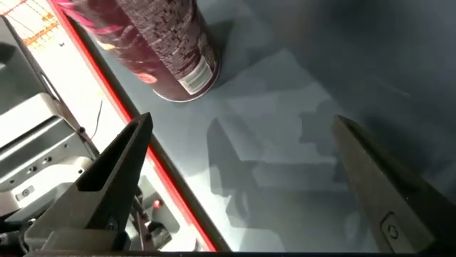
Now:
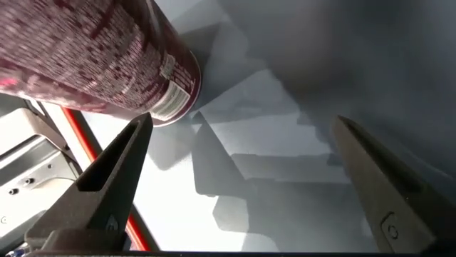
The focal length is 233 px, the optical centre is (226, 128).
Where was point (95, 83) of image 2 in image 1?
[159, 40]
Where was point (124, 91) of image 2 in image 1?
[174, 52]
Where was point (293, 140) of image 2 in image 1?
[298, 108]
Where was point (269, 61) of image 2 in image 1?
[276, 46]
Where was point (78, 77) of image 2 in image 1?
[152, 32]
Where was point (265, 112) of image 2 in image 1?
[274, 86]
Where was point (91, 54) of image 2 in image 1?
[164, 15]
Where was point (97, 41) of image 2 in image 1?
[170, 5]
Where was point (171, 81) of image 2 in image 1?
[202, 55]
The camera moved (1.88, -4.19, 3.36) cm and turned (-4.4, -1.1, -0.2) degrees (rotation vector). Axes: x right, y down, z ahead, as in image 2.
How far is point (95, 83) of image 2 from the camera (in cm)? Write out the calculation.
Same point in image 1: (159, 40)
Lens distortion: small
Without the rotation = (159, 40) rotated by (4.4, 1.1, 0.2) degrees = (162, 19)
Parallax in x = 162 - 95 = 67 px
Pixels from centre = 162 - 226 = -64 px
Depth = (focal length · move right - pixels from centre · move ahead) / parallax = (233 · 1.88 - (-64) · 3.36) / 67 = (438.04 - (-215.04)) / 67 = 653.08 / 67 = 9.7 cm
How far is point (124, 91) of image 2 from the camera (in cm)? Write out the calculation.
Same point in image 1: (174, 52)
Lens distortion: small
Without the rotation = (174, 52) rotated by (4.4, 1.1, 0.2) degrees = (178, 32)
Parallax in y = 32 - 91 = -59 px
Pixels from centre = 32 - 128 = -96 px
Depth = (focal length · move down - pixels from centre · move ahead) / parallax = (233 · (-4.19) - (-96) · 3.36) / (-59) = (-976.27 - (-322.56)) / (-59) = -653.71 / (-59) = 11.1 cm
